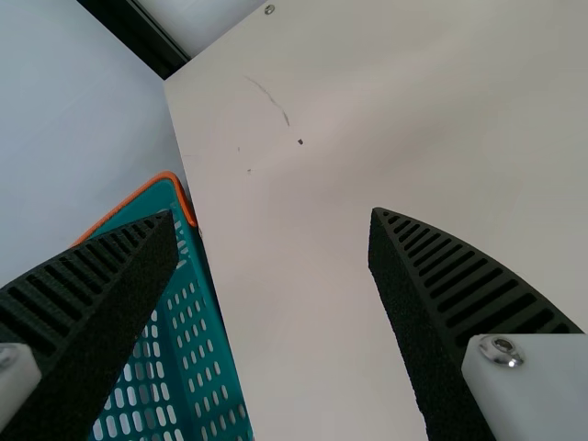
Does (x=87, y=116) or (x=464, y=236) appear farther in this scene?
(x=87, y=116)

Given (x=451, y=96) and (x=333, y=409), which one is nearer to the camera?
(x=333, y=409)

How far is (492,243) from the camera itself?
23.6 cm

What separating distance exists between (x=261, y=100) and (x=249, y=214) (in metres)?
0.130

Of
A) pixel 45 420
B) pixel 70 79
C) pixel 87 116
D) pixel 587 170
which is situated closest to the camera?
pixel 45 420

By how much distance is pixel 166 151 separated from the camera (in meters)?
0.637

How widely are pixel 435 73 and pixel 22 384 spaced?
1.071 ft

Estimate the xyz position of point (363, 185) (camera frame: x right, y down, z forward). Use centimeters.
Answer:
(5.6, -2.4, 29.3)

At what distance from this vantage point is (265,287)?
0.983 feet

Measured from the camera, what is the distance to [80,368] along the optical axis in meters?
0.075

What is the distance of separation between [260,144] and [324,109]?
7.2 cm

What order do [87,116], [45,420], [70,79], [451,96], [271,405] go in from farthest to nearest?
[87,116]
[70,79]
[451,96]
[271,405]
[45,420]

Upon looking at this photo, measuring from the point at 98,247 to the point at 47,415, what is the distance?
0.152ft

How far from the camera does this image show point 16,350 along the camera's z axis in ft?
0.209

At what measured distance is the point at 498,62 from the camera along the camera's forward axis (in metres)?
0.279

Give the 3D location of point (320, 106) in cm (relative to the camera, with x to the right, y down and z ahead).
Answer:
(2.5, -10.4, 34.3)

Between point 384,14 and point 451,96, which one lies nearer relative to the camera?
point 451,96

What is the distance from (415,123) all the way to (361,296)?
0.479ft

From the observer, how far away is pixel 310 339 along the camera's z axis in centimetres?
26.7

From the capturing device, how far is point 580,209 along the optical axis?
222mm

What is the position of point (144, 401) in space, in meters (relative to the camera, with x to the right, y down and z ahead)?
(-0.154, 0.192, 0.366)

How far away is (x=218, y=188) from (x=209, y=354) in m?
0.173

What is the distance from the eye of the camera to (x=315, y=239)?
0.966ft
